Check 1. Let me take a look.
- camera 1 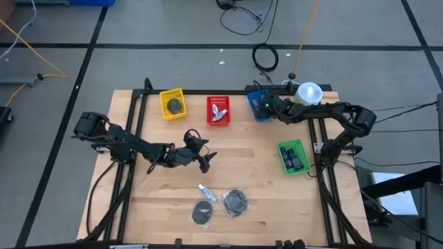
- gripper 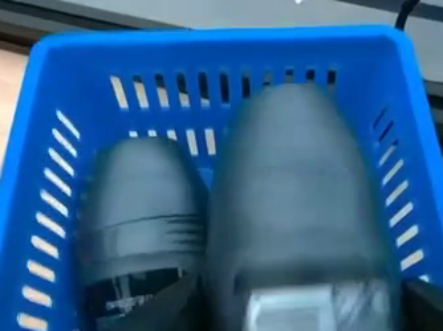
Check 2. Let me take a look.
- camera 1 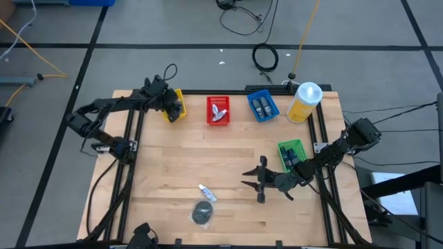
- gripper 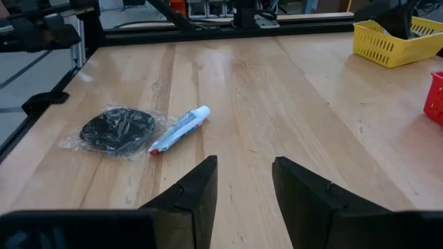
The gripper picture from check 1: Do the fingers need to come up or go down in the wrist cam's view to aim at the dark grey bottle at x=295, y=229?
up
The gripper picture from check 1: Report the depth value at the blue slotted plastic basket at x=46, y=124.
118 mm
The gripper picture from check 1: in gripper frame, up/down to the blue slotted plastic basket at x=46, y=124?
up by 39 mm
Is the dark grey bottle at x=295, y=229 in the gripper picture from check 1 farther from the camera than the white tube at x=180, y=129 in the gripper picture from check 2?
no
